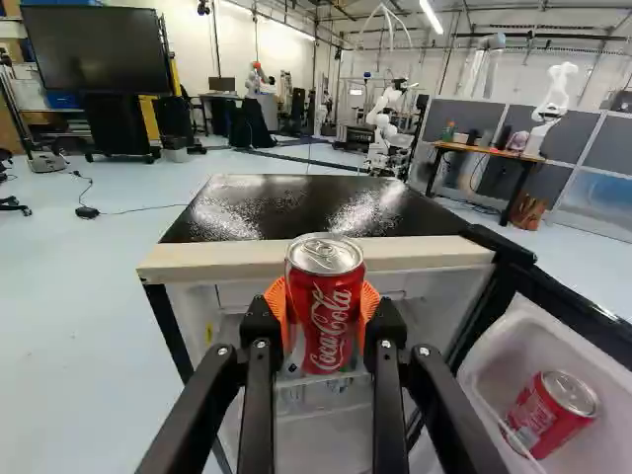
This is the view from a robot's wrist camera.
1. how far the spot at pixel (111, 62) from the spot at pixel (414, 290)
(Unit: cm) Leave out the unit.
437
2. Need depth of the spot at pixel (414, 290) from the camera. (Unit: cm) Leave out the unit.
46
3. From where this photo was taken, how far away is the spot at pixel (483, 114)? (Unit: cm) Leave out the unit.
265
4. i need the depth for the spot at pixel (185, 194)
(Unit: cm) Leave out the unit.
272
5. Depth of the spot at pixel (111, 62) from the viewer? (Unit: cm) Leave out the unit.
281
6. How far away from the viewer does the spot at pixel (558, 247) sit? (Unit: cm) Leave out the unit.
227
